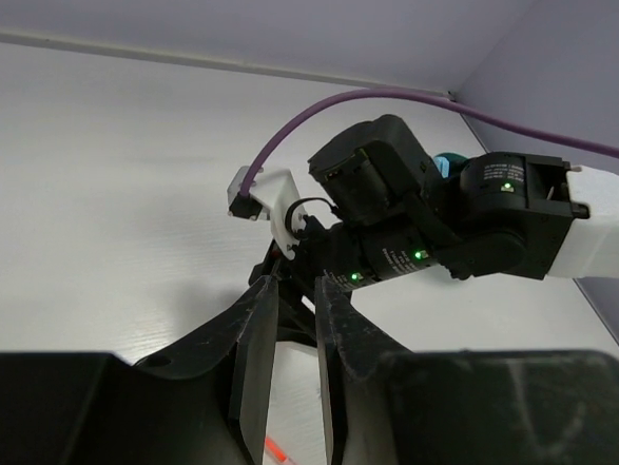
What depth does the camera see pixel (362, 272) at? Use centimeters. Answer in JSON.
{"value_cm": 32.0}

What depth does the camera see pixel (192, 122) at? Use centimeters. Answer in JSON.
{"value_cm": 55.8}

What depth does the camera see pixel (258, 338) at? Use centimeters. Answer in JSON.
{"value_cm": 10.1}

